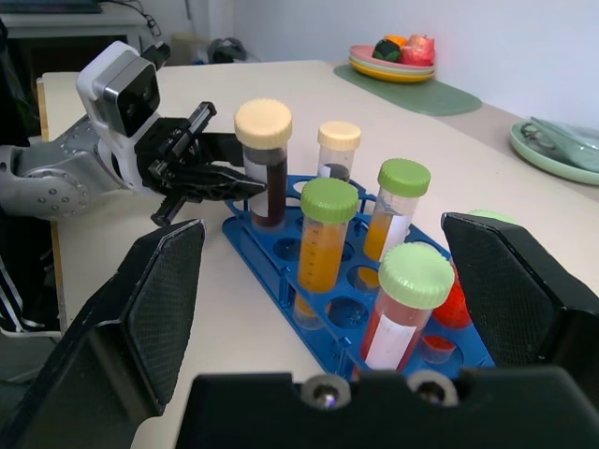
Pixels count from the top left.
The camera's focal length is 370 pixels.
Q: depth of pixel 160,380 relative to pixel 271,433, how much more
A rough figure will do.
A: Roughly 28 mm.
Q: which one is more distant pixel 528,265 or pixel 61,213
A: Pixel 61,213 sits farther back.
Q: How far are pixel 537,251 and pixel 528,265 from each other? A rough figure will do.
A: Estimated: 6 mm.
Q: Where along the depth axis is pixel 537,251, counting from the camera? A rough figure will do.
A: The camera is 74 mm from pixel 537,251.
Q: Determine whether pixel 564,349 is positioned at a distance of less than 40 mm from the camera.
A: No.
